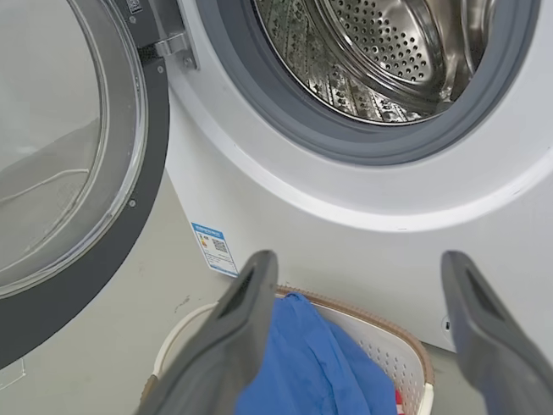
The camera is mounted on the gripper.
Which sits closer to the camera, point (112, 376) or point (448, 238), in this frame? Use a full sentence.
In this photo, of point (112, 376) and point (448, 238), the one closer to the camera is point (448, 238).

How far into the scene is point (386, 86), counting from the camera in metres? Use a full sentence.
The z-distance from the camera to point (386, 86) is 0.776 m.

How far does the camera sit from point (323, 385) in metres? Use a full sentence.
The camera is separated from point (323, 385) by 0.485 m.

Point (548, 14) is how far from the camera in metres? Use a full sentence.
The depth of point (548, 14) is 0.299 m.

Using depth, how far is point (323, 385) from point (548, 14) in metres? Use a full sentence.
The actual distance between point (323, 385) and point (548, 14) is close to 0.436 m.

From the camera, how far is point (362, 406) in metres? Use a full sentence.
The scene depth at point (362, 406) is 0.450 m.

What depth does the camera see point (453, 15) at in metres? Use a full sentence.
Point (453, 15) lies at roughly 0.677 m from the camera.

